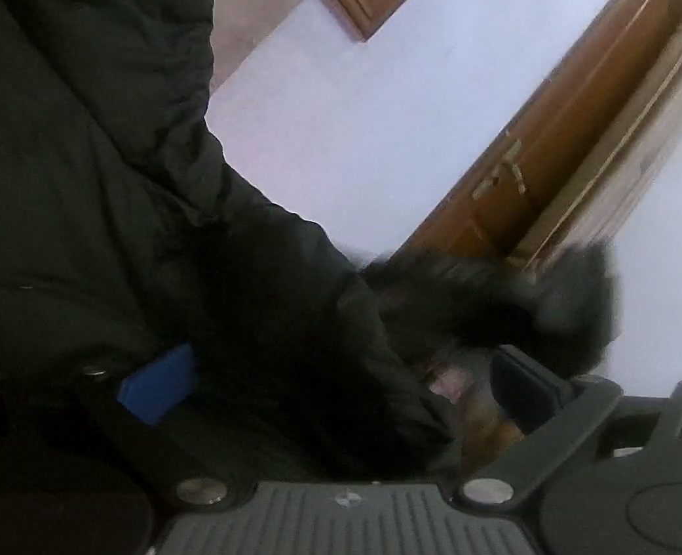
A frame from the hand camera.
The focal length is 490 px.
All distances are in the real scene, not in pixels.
The direct distance between point <407, 148> and point <417, 189> works out to 12.2 cm.
Going straight from point <526, 131> to point <675, 73> covers 71.0 cm.
Point <311, 115> sits 65.2 cm from the camera.
The depth offset of point <594, 89> relative to point <407, 148> is 32.0 cm.
In terms of distance to the camera, between point <417, 189> and point <675, 73> the larger belongs to point <675, 73>.
The range from the camera to point <526, 131> is 104.9 cm.
